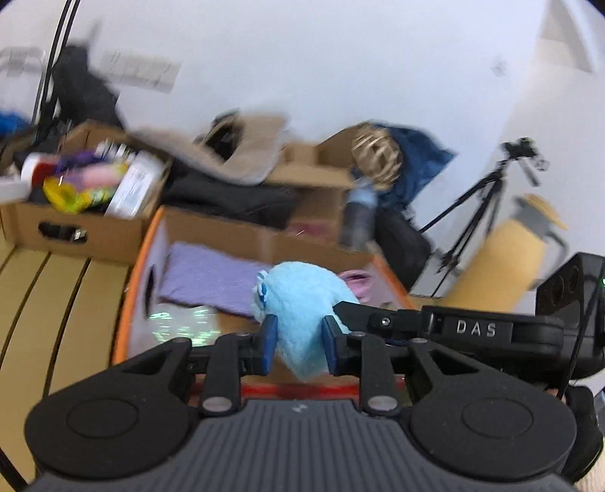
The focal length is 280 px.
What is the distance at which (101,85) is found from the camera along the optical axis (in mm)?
445

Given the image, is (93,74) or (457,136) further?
(457,136)

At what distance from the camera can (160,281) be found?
274 millimetres

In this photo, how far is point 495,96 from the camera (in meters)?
0.928

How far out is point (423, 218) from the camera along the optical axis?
1216 millimetres

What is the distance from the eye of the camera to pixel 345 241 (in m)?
0.582

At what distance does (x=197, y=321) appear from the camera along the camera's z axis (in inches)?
8.48

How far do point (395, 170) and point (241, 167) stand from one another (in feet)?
1.767

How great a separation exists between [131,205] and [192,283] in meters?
0.112

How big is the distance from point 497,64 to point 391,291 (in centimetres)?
126.6

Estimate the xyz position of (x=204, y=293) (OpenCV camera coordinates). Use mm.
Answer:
(-102, 43, 286)

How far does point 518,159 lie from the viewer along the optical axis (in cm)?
78.0

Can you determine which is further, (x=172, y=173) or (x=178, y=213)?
(x=172, y=173)

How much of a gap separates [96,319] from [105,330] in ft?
0.057

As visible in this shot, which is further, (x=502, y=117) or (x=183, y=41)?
(x=502, y=117)

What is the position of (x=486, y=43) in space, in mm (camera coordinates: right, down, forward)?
(795, -899, 758)

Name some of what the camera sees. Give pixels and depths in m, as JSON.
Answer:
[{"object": "light blue plush toy", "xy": [303, 303], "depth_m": 0.152}, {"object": "tripod", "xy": [483, 205], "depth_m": 0.893}, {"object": "dark bottle", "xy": [357, 216], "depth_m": 0.599}, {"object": "orange-rimmed cardboard box", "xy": [133, 288], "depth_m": 0.192}, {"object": "yellow chair", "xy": [507, 261], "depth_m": 0.394}]

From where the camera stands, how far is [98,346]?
0.655 ft
